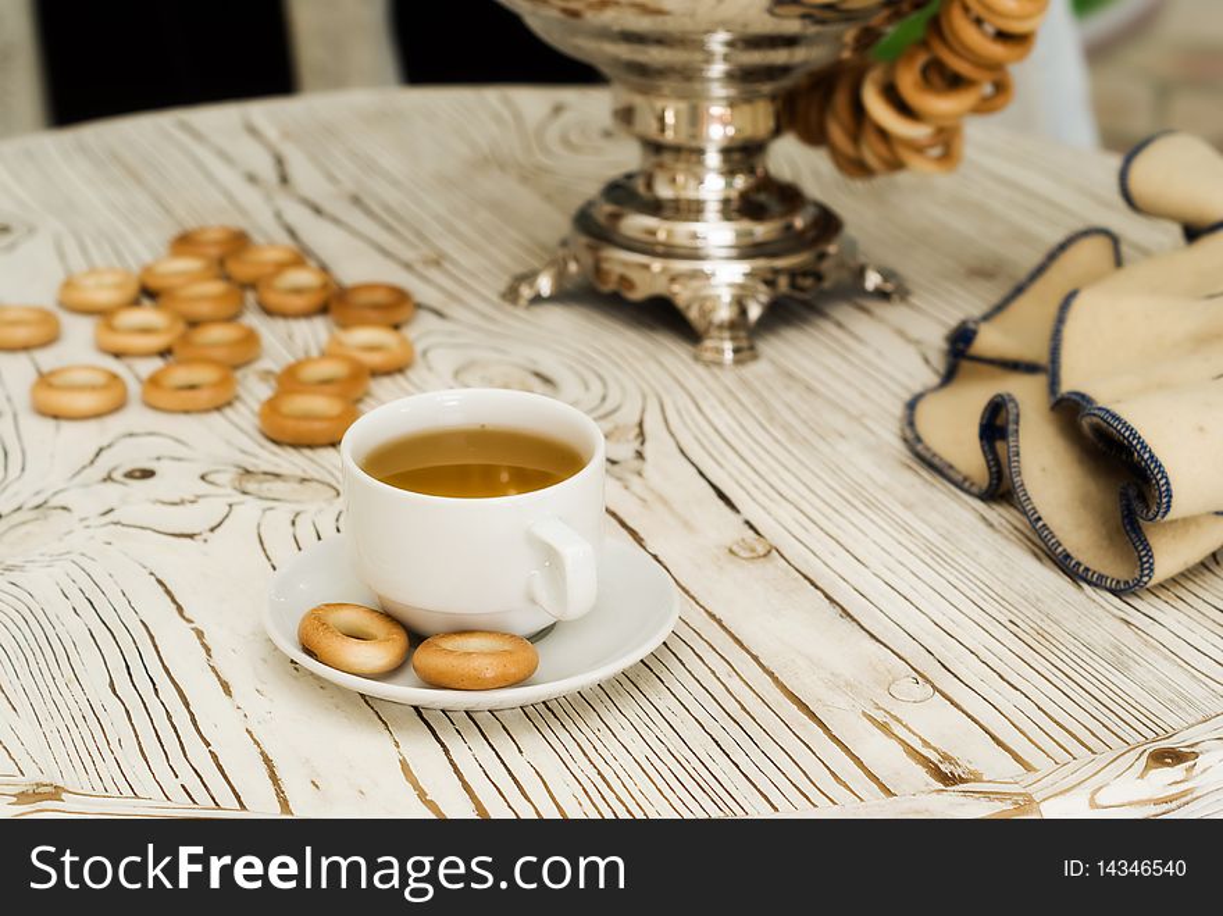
1. Depth reading at the samovar base? Use mm. Reply in plain English.
The camera is 1167 mm from the samovar base.
2. Along the camera's depth axis, how much farther is the samovar foot @ 723,317 than the cup handle @ 563,571? Use mm. Reply in plain English.
About 320 mm further away.
3. How far from the camera would you say the white saucer is? Use mm. Reply in plain English.
Estimated at 876 mm.
4. Is the white ceramic cup more distant from the camera than 340 mm? Answer yes or no.
Yes
5. Quick one: how much further out is the point at 202,558 than the point at 150,777? Use mm. Reply in plain English.
I'd say 133 mm.
